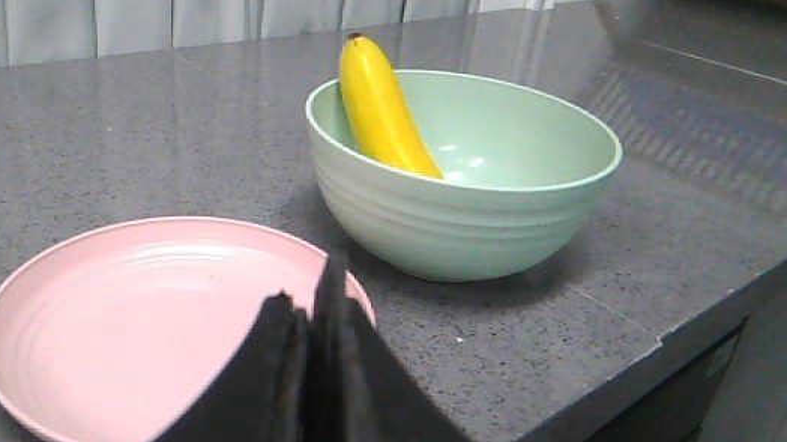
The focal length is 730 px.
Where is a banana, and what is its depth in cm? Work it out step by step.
Location: (380, 118)
Opposite edges: (351, 126), (405, 101)
Apparent span = √((405 − 351)² + (126 − 101)²) = 60 px
True span ≈ 4.0 cm
Distance = focal length × true span ÷ apparent span = 730 × 4.0 ÷ 60 = 48.7 cm
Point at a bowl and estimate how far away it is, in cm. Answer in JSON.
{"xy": [526, 161], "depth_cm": 53.2}
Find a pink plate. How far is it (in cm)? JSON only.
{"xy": [110, 331], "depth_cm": 39.1}
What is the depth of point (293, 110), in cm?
72.8
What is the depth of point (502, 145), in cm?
54.7
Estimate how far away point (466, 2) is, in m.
1.181
